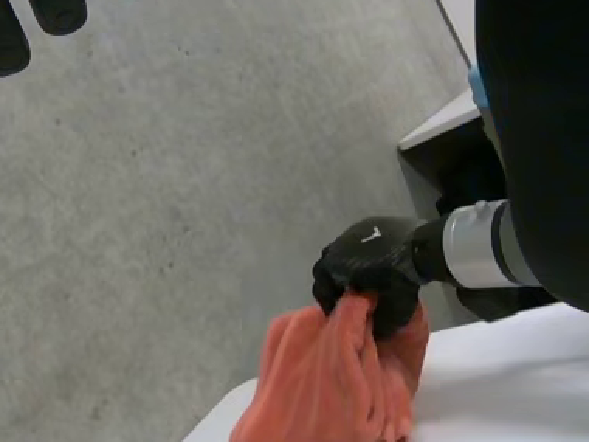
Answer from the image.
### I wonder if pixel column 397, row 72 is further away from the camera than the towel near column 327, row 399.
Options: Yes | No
Yes

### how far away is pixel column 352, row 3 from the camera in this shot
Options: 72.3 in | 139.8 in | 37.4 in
72.3 in

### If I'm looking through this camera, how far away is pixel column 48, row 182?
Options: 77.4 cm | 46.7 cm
77.4 cm

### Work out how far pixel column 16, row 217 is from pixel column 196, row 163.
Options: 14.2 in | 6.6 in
14.2 in

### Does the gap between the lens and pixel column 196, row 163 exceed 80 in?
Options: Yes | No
No

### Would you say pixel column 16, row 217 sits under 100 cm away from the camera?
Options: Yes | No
Yes

